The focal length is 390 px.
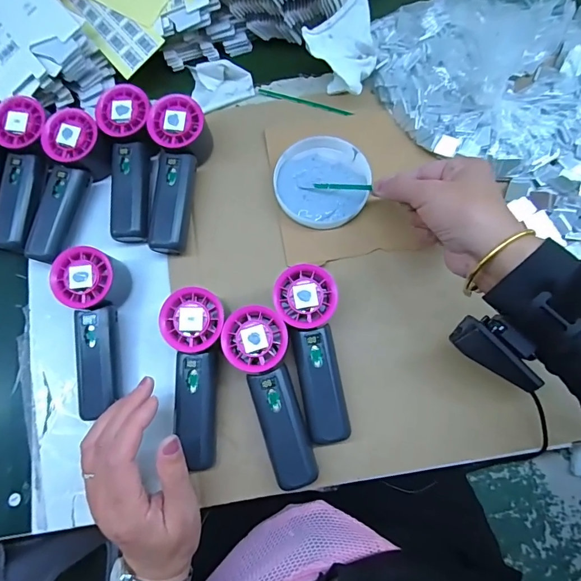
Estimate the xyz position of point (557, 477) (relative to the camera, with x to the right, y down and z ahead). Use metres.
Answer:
(0.682, 0.478, 1.008)

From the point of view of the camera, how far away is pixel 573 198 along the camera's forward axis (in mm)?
397

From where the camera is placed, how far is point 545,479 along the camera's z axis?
3.317 ft

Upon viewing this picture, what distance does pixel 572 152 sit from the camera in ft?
1.397

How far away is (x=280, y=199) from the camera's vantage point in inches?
16.32

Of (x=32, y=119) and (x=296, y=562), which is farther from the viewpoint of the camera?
(x=32, y=119)

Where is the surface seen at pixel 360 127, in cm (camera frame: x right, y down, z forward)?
(8.0, -18.4, 44.6)

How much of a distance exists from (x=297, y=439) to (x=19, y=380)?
0.922 ft

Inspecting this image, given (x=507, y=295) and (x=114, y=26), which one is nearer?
(x=507, y=295)

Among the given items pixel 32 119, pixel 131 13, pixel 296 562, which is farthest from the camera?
pixel 131 13

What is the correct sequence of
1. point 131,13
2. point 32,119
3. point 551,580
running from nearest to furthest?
point 32,119
point 131,13
point 551,580

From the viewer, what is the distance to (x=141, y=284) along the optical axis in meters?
0.412

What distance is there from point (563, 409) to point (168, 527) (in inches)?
13.79

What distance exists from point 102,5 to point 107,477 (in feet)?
1.717

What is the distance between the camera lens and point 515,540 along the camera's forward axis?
37.94 inches

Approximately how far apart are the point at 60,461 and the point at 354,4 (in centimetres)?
54.8

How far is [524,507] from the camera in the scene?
0.997 meters

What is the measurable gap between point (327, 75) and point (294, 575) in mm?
528

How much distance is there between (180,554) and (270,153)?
1.276 ft

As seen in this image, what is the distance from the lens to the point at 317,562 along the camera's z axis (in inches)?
14.32

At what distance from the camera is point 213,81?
471 millimetres

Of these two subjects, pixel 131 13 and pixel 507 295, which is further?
pixel 131 13

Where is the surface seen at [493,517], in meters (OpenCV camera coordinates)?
(0.508, 0.567, 0.986)
